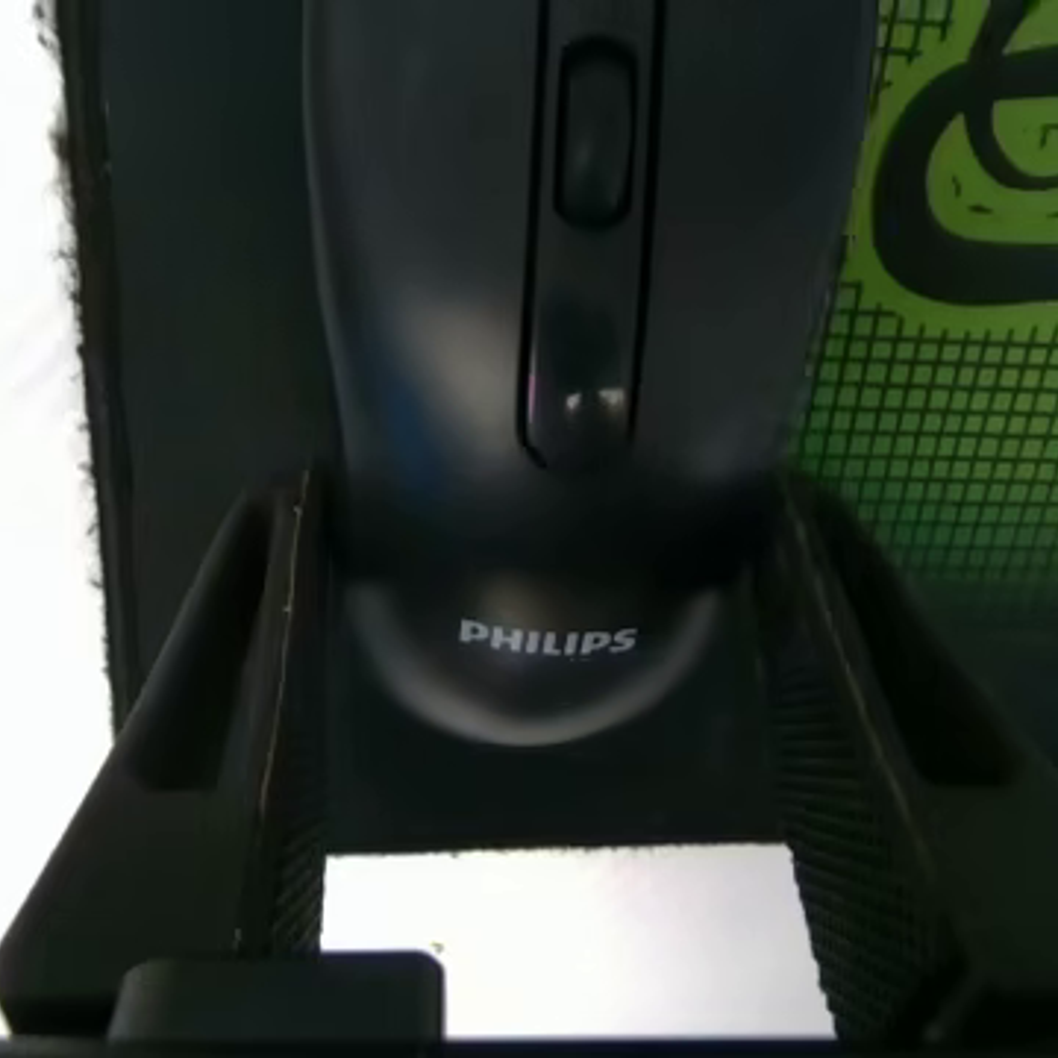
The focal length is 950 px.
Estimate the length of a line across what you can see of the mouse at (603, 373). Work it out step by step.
Actual size ≈ 5.1 cm
Opposite edges: (333, 373), (809, 373)
Size in pixels = 809 − 333 = 476 px
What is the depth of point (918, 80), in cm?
12.3
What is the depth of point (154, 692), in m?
0.091
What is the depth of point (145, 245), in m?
0.123
